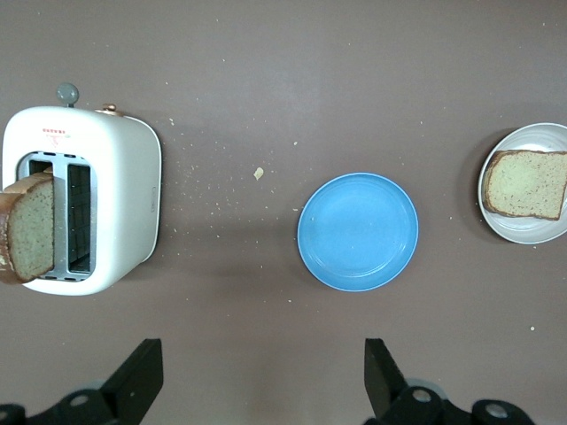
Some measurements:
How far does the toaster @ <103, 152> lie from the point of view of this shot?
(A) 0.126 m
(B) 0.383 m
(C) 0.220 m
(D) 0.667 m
(B)
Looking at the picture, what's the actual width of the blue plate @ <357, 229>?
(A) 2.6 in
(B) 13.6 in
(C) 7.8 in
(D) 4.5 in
(C)
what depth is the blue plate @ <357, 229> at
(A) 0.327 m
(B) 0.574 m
(B)
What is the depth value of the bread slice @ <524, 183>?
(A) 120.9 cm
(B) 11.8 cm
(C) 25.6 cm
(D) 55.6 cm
(D)
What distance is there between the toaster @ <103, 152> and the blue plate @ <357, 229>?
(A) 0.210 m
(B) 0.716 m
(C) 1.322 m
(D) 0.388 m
(D)
